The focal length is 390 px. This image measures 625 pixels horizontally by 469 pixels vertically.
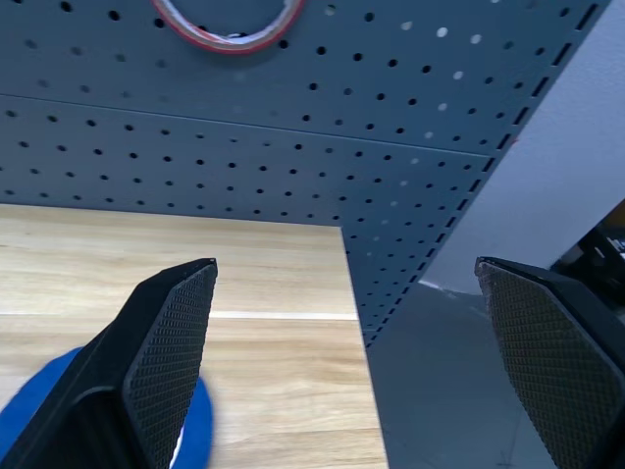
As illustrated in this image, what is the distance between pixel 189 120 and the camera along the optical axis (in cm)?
27.6

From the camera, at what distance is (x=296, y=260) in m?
0.332

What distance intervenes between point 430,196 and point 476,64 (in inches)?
5.34

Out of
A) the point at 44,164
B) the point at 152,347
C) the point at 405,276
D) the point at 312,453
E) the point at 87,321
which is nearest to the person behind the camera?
the point at 152,347

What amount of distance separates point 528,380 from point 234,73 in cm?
23.8

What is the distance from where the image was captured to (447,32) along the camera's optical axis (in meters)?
0.244

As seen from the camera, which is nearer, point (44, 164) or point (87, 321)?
point (87, 321)

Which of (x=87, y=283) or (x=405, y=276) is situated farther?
(x=405, y=276)

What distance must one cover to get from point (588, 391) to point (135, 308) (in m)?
0.079

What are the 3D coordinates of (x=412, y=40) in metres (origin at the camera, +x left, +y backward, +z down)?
(-0.064, -0.246, -0.124)

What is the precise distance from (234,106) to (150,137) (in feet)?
0.227

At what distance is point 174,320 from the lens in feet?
0.240

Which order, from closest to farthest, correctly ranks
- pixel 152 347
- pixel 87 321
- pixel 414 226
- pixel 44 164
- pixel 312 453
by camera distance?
pixel 152 347, pixel 312 453, pixel 87 321, pixel 44 164, pixel 414 226

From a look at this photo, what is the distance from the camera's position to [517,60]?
26.5 centimetres

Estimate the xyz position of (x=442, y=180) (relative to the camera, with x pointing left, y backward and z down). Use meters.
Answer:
(-0.119, -0.355, -0.050)

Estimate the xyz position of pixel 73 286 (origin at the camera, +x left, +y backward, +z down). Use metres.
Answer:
(0.170, -0.270, 0.037)

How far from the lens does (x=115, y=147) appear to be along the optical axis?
0.290m

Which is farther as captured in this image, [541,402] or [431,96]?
[431,96]

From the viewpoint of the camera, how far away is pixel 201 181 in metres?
0.320

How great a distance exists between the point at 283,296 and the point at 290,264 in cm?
3.7

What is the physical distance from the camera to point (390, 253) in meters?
0.449

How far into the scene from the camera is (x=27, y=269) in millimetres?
272

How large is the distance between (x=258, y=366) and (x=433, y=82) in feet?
0.744
